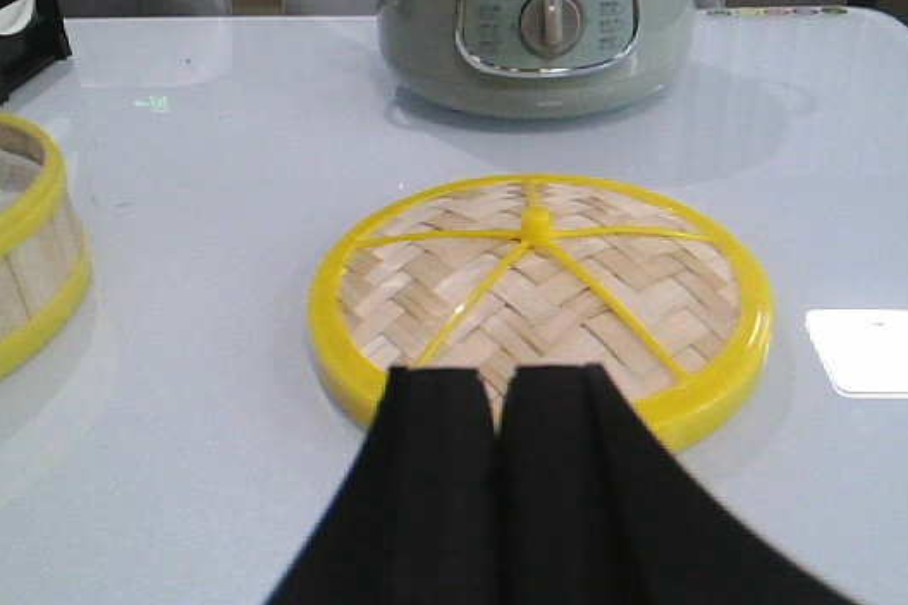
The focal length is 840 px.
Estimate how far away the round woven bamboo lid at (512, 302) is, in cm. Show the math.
Real span ~ 21.3 cm
Edges: (313, 285), (769, 325)
Apparent span = sqrt((769 - 313)**2 + (325 - 285)**2) = 458 px
Depth = focal length * real span / apparent span = 840 * 21.3 / 458 = 39.1 cm
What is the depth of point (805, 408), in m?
0.36
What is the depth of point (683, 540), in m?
0.08
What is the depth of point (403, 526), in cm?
8.1
